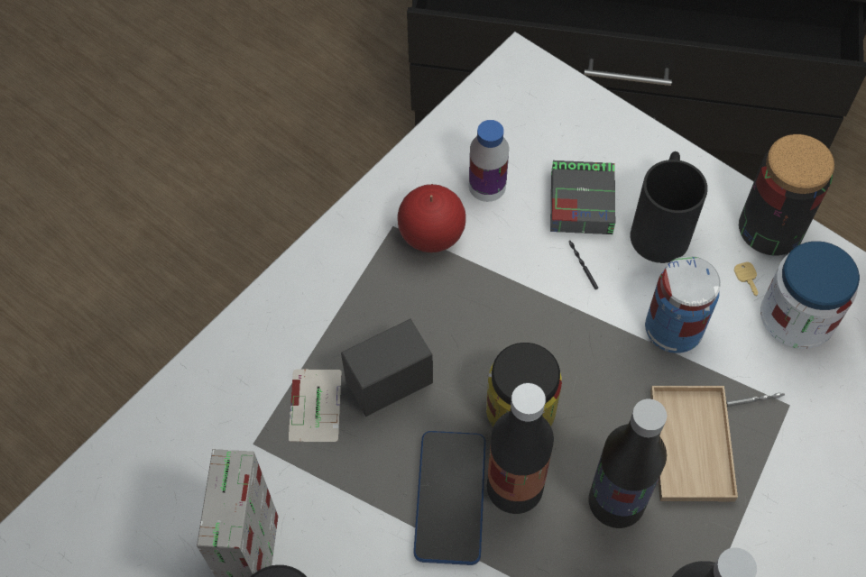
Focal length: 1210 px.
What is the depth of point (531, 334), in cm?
136.5
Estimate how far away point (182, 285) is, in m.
2.48
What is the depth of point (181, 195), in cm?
258.7
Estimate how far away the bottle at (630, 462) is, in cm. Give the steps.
Real size: about 5.8 cm
Opposite edges: (601, 453), (661, 473)
Size in the image = sqrt((661 - 601)^2 + (473 - 453)^2) = 63 px
Distance from the camera = focal length * real size / size in the image = 1210 * 5.8 / 63 = 111.4 cm
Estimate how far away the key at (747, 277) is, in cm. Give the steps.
Real size: about 4.2 cm
Opposite edges: (741, 263), (756, 295)
Size in the image = sqrt((756 - 741)^2 + (295 - 263)^2) = 35 px
Distance from the camera = focal length * real size / size in the image = 1210 * 4.2 / 35 = 145.2 cm
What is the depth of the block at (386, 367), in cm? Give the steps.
Real size: about 9.3 cm
Opposite edges: (349, 386), (427, 347)
Size in the image = sqrt((427 - 349)^2 + (386 - 347)^2) = 87 px
Distance from the camera = focal length * real size / size in the image = 1210 * 9.3 / 87 = 129.3 cm
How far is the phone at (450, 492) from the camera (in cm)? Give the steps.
Real size: about 14.1 cm
Opposite edges: (446, 562), (454, 432)
Size in the image = sqrt((454 - 446)^2 + (562 - 432)^2) = 130 px
Distance from the camera = focal length * real size / size in the image = 1210 * 14.1 / 130 = 131.2 cm
